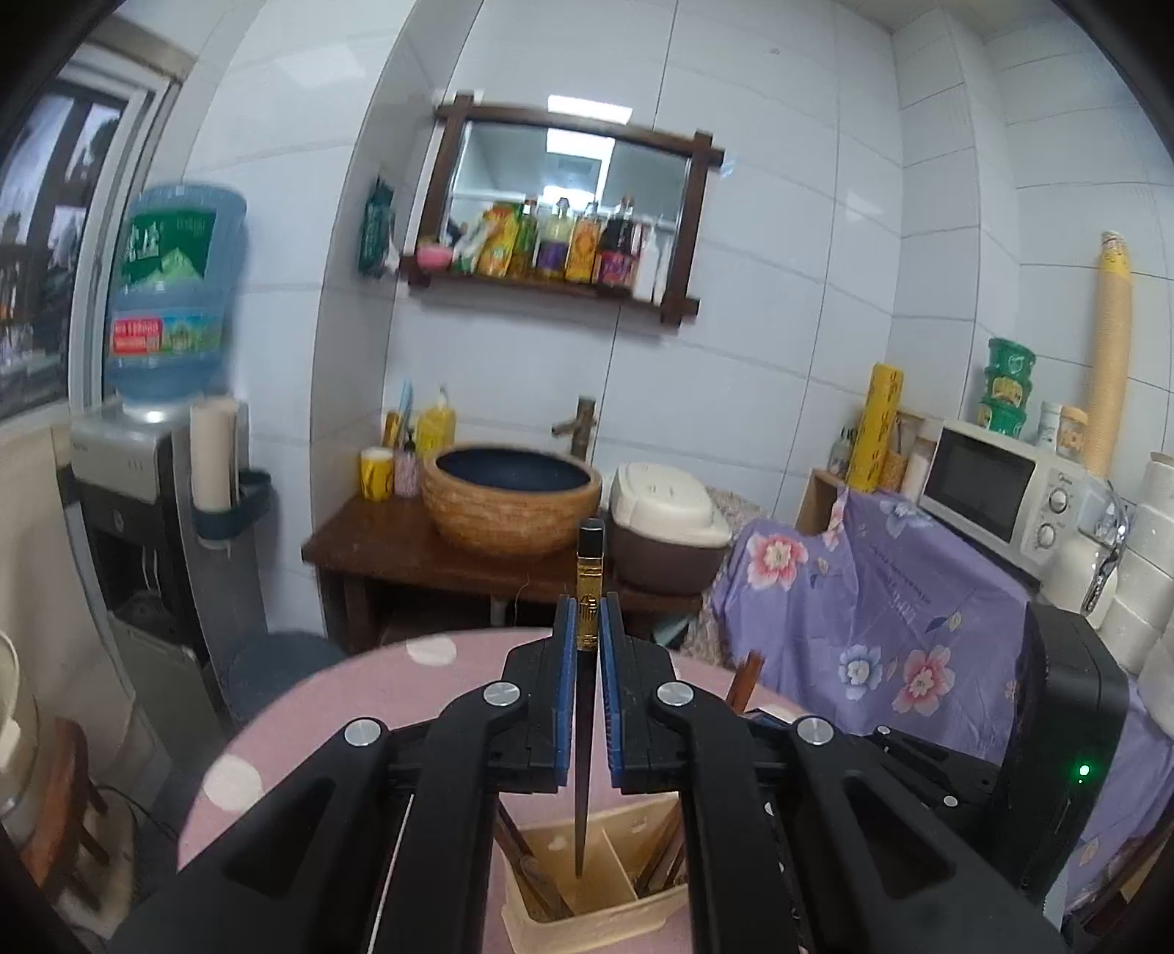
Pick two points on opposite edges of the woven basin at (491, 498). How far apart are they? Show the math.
True size ≈ 34.5 cm
Edge pixels: (423, 494), (597, 507)
Apparent size = sqrt((597 - 423)^2 + (507 - 494)^2) = 174 px
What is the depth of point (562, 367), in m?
1.142
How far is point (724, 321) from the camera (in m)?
1.135
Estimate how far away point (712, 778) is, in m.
0.056
